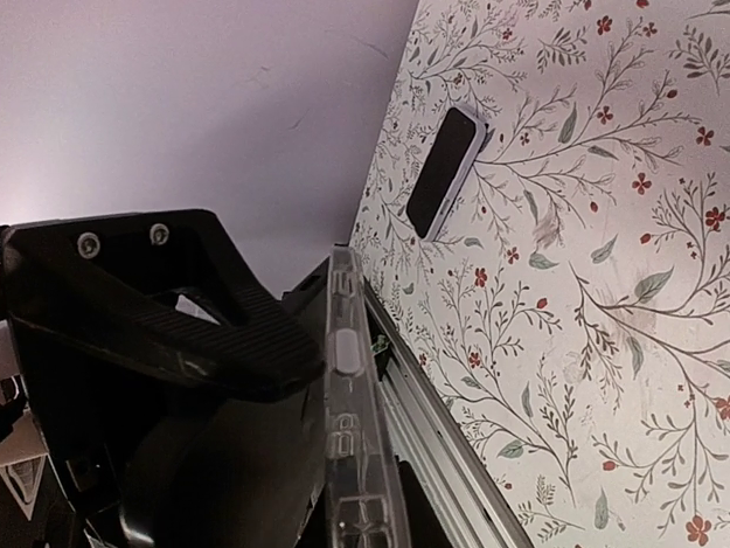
- What's the z-distance of the surface at x=106, y=95 from the camera? (Unit: mm)
- 509 millimeters
- What's the 3D distance the surface at x=489, y=59 to the surface at x=106, y=95? (Unit: mm)
- 574 millimeters
- The surface at x=42, y=84 and the surface at x=74, y=14: distance? (Unit: mm)
- 126 millimeters
